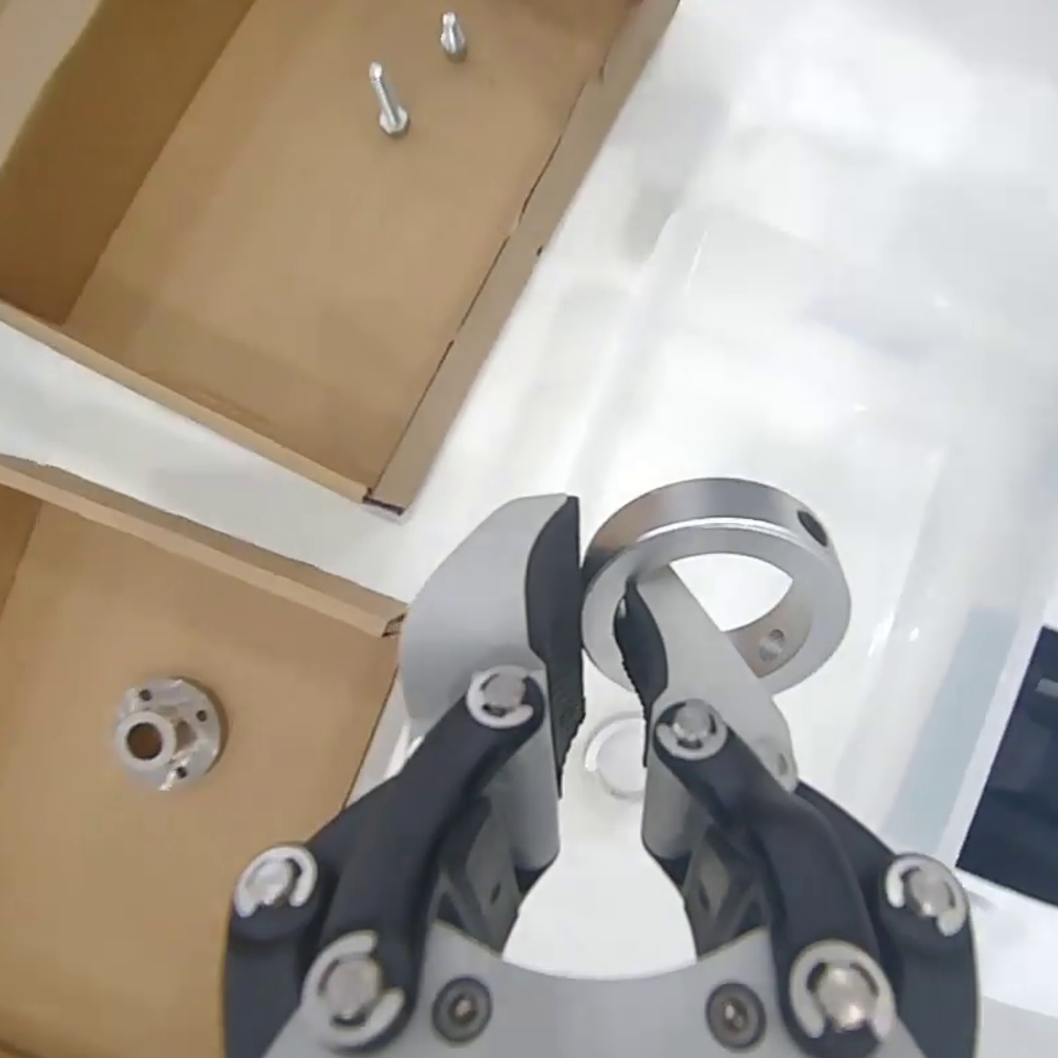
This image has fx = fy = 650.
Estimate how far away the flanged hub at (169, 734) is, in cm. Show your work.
True size ≈ 5.4 cm
Endpoints: (147, 681), (189, 780)
Size in pixels = √((189 - 147)² + (780 - 681)²) = 108 px
Depth = focal length × true size / size in pixels = 650 × 5.4 / 108 = 32.5 cm
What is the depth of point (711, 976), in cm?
6.2
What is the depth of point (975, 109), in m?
0.354
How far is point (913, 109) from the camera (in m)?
0.352
